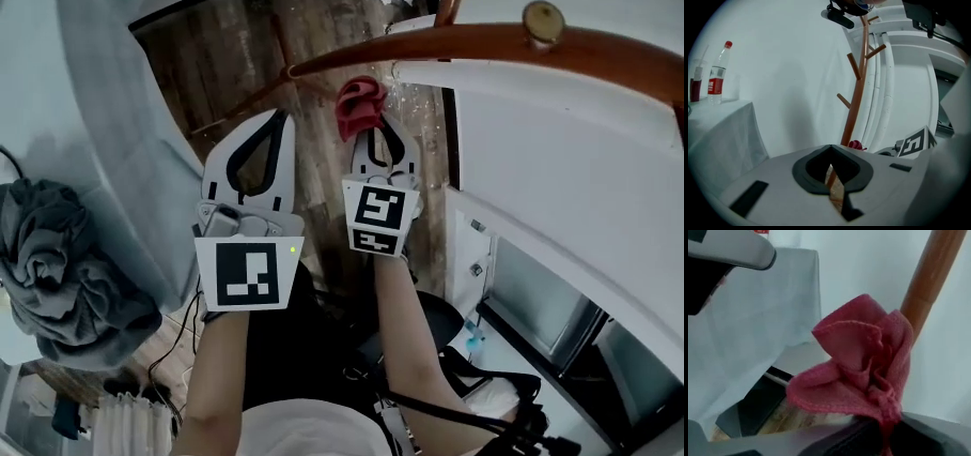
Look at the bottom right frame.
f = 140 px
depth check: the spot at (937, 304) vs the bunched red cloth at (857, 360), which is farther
The spot at (937, 304).
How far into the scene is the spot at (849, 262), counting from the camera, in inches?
14.8 in.
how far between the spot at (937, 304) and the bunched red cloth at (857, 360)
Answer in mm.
332 mm.
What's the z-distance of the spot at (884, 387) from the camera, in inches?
3.5 in.
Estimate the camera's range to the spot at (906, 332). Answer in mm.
89 mm.
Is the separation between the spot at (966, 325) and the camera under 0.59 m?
Yes.
